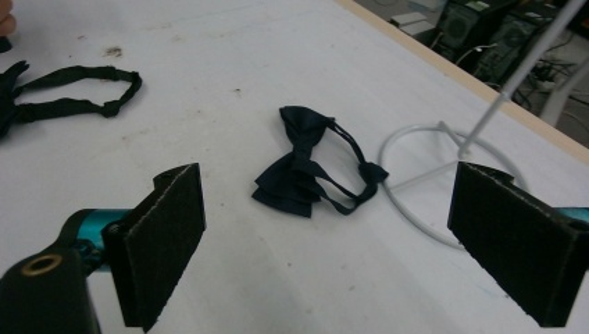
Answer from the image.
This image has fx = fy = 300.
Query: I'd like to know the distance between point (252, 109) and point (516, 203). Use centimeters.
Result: Around 26.0 cm.
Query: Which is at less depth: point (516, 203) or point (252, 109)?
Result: Point (516, 203).
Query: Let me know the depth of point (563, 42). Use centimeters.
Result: Around 192.4 cm.
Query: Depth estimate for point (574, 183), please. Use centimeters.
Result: Around 28.3 cm.
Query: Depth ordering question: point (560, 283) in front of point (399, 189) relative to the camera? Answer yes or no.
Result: Yes.
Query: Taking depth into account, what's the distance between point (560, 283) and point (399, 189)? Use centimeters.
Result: Around 19.8 cm.
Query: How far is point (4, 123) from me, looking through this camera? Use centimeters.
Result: Around 24.6 cm.
